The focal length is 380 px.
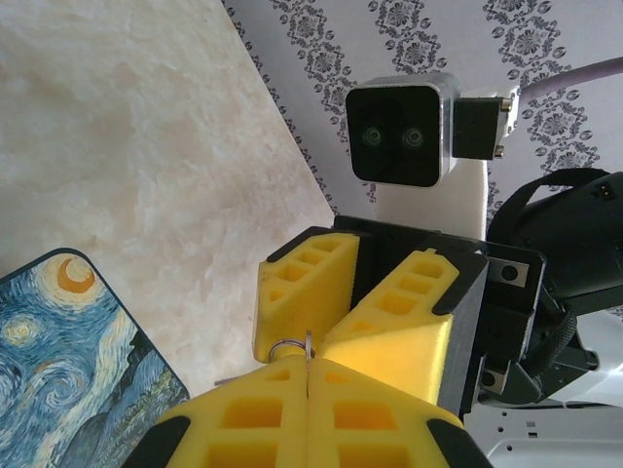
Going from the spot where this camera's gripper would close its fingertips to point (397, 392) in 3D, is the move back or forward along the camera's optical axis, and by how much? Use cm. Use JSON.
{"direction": "back", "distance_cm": 2.0}

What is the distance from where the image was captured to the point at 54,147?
11.69 inches

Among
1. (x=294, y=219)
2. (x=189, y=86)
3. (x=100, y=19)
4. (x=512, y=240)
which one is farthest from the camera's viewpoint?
(x=294, y=219)

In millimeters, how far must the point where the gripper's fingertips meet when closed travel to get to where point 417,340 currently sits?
32

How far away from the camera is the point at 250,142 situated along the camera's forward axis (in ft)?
1.685

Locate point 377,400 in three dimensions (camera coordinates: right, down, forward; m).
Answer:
(0.014, 0.030, 0.071)

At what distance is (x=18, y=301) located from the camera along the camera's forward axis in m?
0.185

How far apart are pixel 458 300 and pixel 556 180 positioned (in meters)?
0.161

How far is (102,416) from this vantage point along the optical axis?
0.200 meters

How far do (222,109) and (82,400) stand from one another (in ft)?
1.246

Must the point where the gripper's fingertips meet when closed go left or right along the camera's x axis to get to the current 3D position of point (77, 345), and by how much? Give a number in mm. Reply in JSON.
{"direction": "left", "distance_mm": 121}

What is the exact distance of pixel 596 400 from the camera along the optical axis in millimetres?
264

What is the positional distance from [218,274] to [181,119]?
6.91 inches

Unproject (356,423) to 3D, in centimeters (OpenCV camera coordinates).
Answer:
(1.0, 3.6, 7.3)

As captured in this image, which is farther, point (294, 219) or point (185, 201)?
point (294, 219)

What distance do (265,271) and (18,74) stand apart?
0.955 feet

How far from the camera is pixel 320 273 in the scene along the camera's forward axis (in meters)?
0.137

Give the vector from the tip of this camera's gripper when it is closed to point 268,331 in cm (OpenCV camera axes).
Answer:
(-1.2, -0.6, 2.2)

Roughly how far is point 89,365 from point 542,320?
25.3 centimetres

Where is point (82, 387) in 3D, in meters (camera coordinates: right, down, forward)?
(-0.115, 0.078, 0.196)

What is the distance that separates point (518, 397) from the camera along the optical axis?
0.232 meters

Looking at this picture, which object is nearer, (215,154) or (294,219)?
(215,154)

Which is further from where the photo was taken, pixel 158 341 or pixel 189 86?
pixel 189 86

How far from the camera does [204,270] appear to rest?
384 mm

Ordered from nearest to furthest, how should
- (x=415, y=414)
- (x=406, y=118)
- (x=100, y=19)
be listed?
(x=415, y=414) → (x=406, y=118) → (x=100, y=19)

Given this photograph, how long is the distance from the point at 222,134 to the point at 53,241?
9.70 inches

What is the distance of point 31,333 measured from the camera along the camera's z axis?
185 mm
